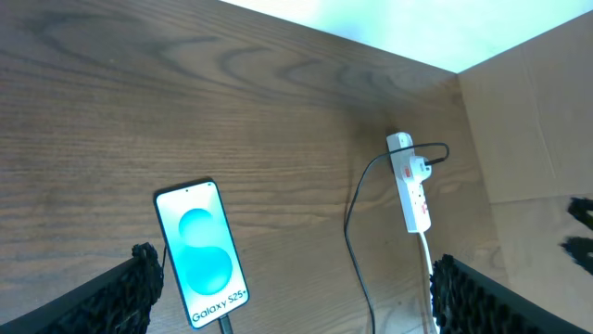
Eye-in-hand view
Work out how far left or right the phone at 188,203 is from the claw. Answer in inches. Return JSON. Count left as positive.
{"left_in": 5.1}

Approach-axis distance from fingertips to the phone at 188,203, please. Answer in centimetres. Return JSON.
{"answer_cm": 22.6}

